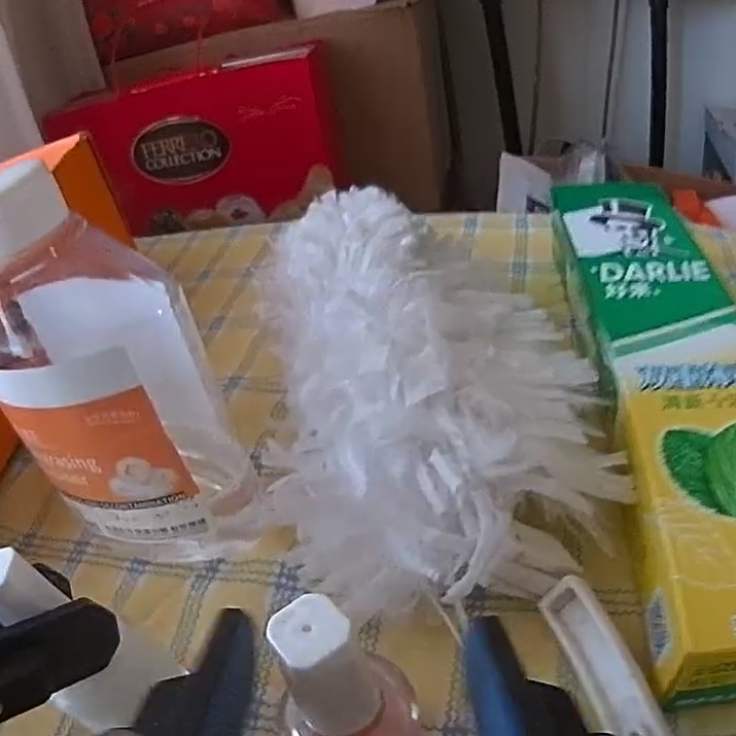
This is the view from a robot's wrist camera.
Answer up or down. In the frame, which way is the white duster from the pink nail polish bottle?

Up

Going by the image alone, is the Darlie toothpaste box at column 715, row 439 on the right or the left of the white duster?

Right

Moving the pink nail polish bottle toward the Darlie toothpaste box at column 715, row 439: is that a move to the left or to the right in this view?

Right

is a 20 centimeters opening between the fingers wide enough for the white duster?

Yep

